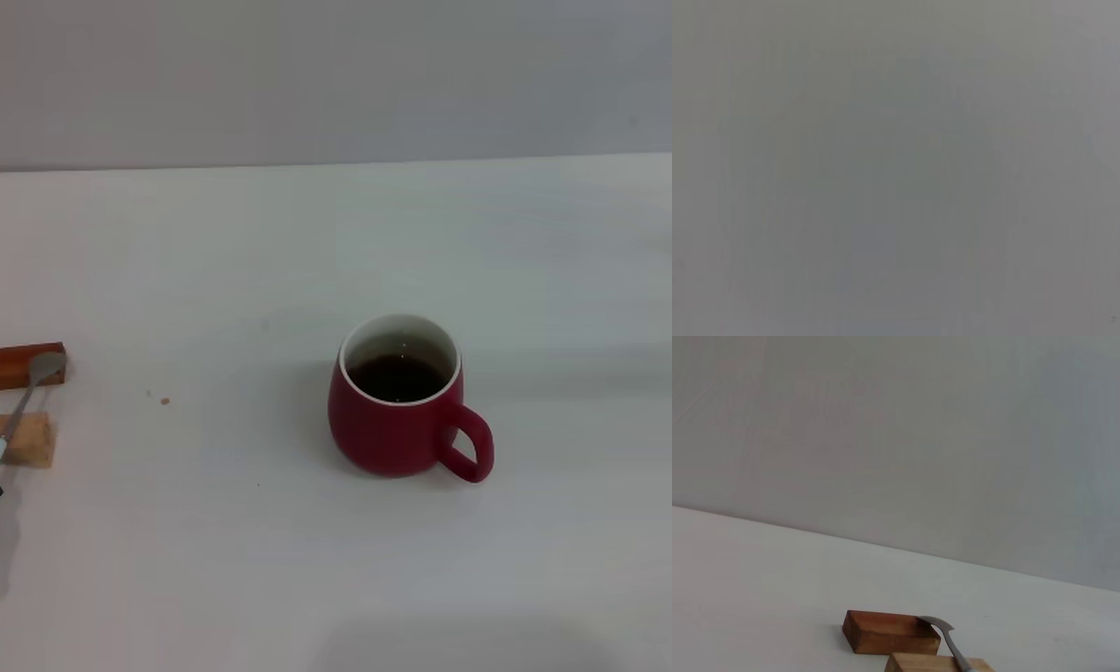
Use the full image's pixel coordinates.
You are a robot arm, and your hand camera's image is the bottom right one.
Give the depth of the reddish block located at (890, 634) relative to the camera. No need to be exact. Spell it out.
Answer: twenty-seven centimetres
How far is pixel (908, 424) away from the reddish block located at (890, 634)? No need to be exact. Spell it out.
Answer: twenty-nine centimetres
Is it the case that pixel (708, 392) lies farther from the camera than pixel (1034, 595)?
Answer: no
Using depth, how far is pixel (1003, 626) from pixel (937, 371)? No need to be exact. Spell it out.
Answer: twenty-nine centimetres
What's the spatial distance between pixel (708, 392) and pixel (770, 363)? No need to be exact. Spell it out.
Answer: seven centimetres
What distance is pixel (928, 631) from the camera at? No need to be exact. Spell it out.
Answer: twenty-nine centimetres
